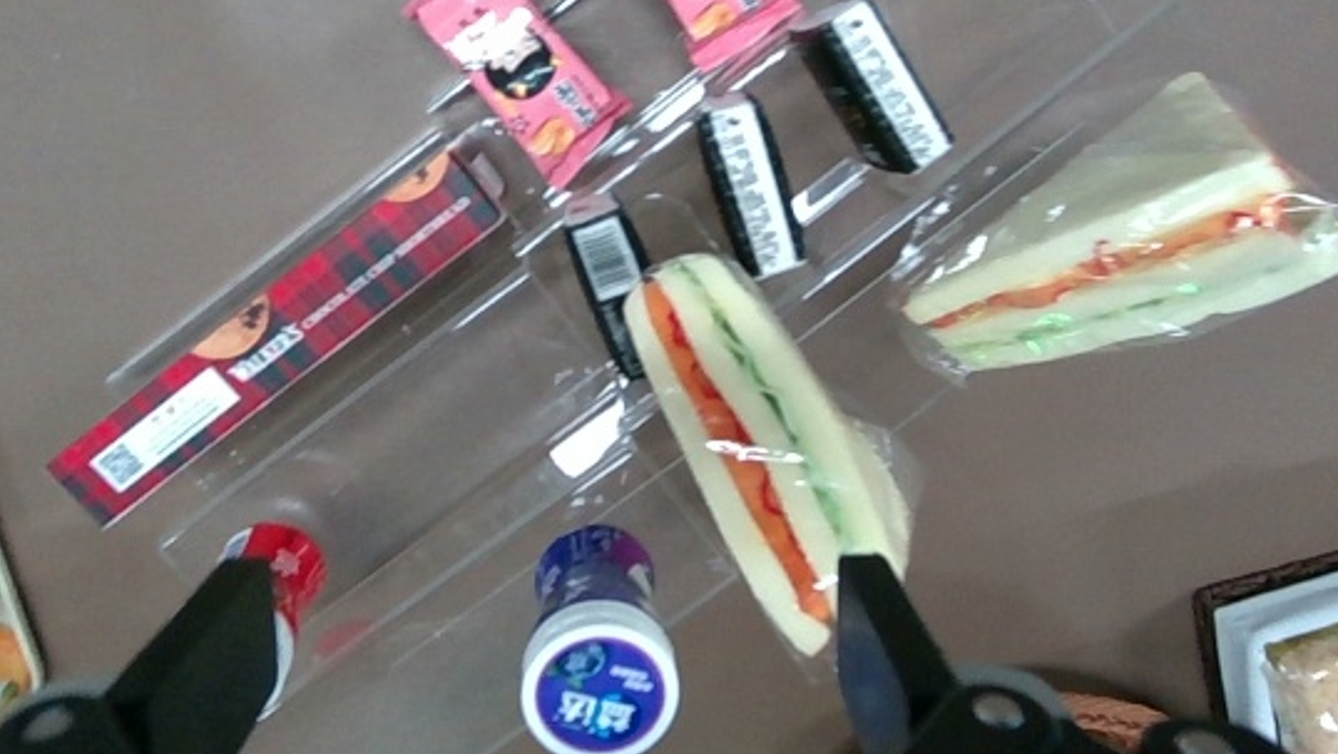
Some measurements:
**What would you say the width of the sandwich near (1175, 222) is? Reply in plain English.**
I'd say 2.9 in.

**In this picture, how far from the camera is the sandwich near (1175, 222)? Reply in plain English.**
Somewhere near 12.3 in.

